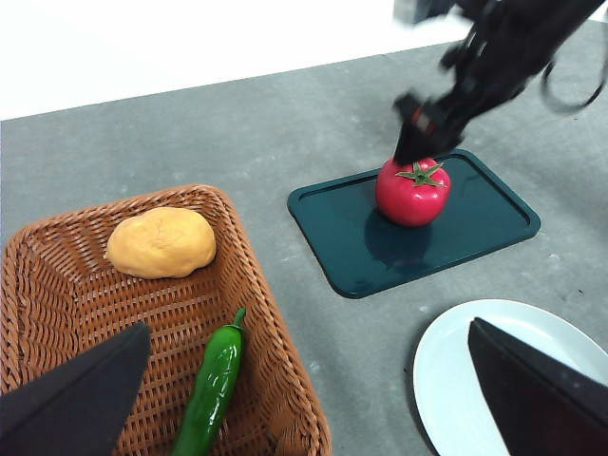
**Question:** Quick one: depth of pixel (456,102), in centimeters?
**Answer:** Roughly 36.7 cm.

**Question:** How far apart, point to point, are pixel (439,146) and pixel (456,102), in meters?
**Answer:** Close to 0.048 m.

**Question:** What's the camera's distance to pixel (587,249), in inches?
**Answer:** 19.8 in, roughly.

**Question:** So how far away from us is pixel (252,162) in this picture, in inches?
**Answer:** Depth: 22.8 in.

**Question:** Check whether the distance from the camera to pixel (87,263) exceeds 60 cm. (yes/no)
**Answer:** no

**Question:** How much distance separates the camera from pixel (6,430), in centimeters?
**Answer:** Roughly 7.3 cm from the viewpoint.

